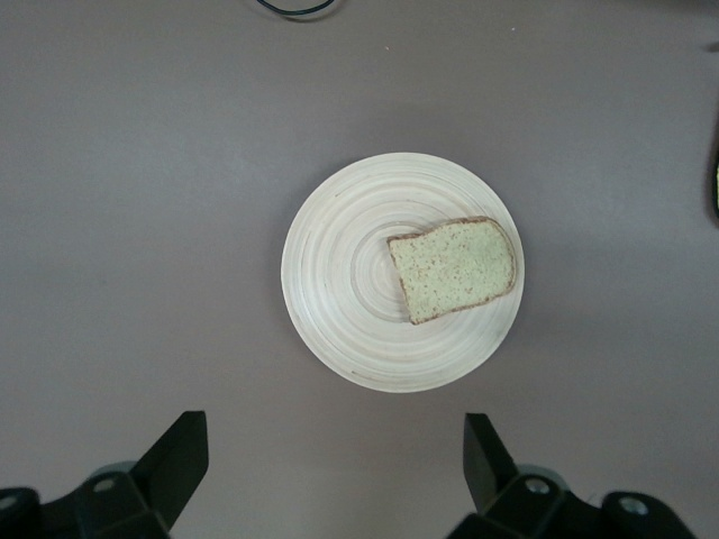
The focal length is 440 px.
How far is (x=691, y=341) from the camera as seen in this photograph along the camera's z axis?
0.583 m

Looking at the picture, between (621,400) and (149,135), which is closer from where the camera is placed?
(149,135)

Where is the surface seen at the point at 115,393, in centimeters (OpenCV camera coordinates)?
(-35.3, 17.0, 61.5)

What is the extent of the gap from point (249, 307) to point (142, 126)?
27.2cm

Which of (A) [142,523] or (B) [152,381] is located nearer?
(A) [142,523]

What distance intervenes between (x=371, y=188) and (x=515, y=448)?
418 millimetres

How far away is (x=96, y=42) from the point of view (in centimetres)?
54.3

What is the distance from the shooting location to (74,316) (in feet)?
1.965

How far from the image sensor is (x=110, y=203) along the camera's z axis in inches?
22.59

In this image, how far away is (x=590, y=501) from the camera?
61.4 cm

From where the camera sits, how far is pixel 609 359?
1.940ft

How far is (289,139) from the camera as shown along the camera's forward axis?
1.833 ft

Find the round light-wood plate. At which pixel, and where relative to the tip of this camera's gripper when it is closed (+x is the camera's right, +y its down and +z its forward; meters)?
(336, 270), offset (-0.024, -0.068, 0.404)

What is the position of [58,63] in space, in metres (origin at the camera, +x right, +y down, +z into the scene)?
(-0.386, -0.268, 0.548)

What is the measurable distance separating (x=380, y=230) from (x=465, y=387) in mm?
251

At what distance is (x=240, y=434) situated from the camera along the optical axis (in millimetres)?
622

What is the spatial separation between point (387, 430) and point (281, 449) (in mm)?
155

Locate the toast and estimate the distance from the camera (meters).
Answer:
[456, 266], 0.539 meters

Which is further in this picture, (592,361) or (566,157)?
(592,361)
